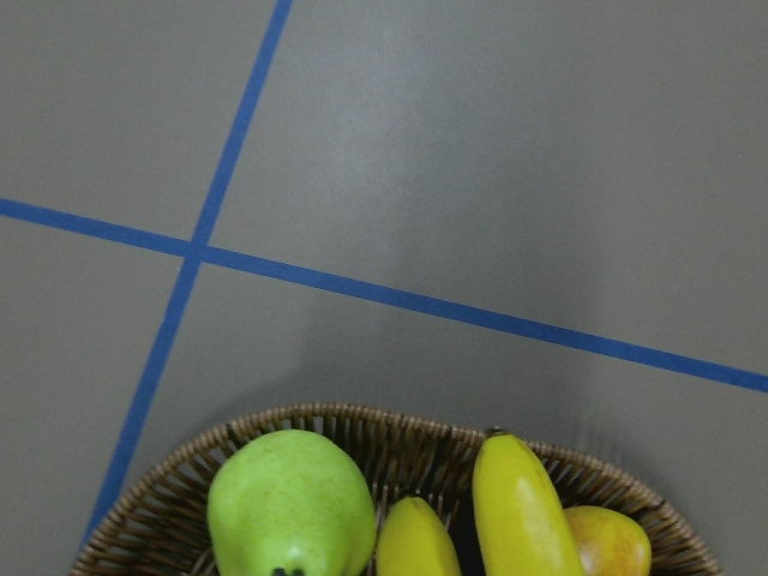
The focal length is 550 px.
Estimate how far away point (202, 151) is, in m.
0.336
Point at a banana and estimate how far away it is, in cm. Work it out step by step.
Position in the image: (521, 522)
Edges: (475, 520), (558, 500)
Size in the image = sqrt((558 - 475)^2 + (520 - 500)^2) = 85 px
Actual size: about 3.4 cm
Depth = focal length * actual size / size in the image = 550 * 3.4 / 85 = 22.0 cm
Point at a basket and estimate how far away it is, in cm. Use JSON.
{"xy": [153, 533], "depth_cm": 25.4}
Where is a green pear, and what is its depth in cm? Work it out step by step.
Position in the image: (292, 510)
Edges: (208, 502), (372, 502)
Size in the image = 372 - 208 = 164 px
Actual size: about 6.8 cm
Depth = focal length * actual size / size in the image = 550 * 6.8 / 164 = 22.8 cm
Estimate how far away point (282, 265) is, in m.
0.321
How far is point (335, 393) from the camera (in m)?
0.305
